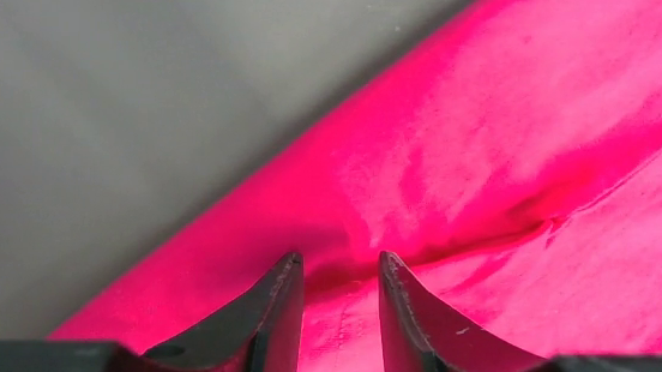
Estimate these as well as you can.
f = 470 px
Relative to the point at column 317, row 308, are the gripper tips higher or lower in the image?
Higher
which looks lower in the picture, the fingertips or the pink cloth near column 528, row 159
The fingertips
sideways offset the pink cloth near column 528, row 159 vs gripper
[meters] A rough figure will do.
Right 0.07 m
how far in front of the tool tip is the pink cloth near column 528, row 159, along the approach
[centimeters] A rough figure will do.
5 cm
